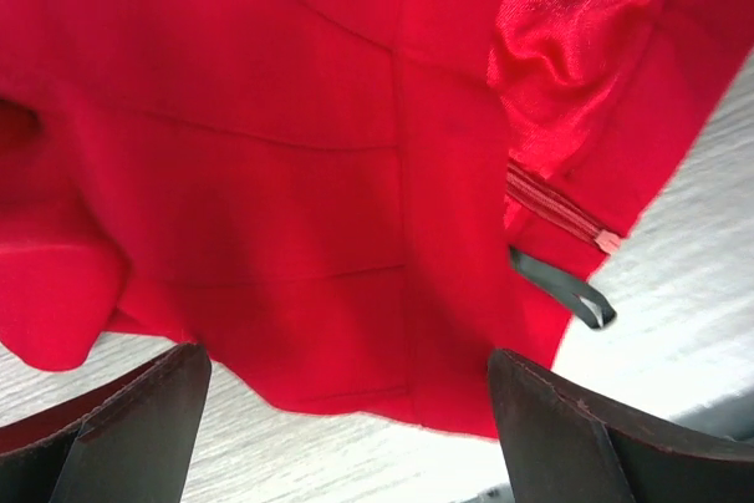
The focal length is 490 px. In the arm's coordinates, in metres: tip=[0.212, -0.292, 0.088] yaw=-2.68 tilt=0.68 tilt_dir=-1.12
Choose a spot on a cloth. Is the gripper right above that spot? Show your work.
Cloth: pixel (263, 181)
Spot straight below the gripper: (346, 346)
Error right in the picture ~ -0.026 m
Error up in the picture ~ 0.054 m
Picture right, in the arm's axes = (cos(yaw), sin(yaw)) = (cos(-2.68), sin(-2.68)) = (-0.895, -0.445)
Picture up, in the arm's axes = (-sin(yaw), cos(yaw)) = (0.445, -0.895)
Move = error right * picture right + error up * picture up = -0.026 * (-0.895, -0.445) + 0.054 * (0.445, -0.895) = (0.047, -0.037) m
Goal = tip + move = (0.212, -0.292) + (0.047, -0.037) = (0.259, -0.329) m
Distance to move = sqrt(0.047**2 + (-0.037)**2) = 0.060 m
Lined up (within 0.02 m)? 0.060 >= 0.02, so no
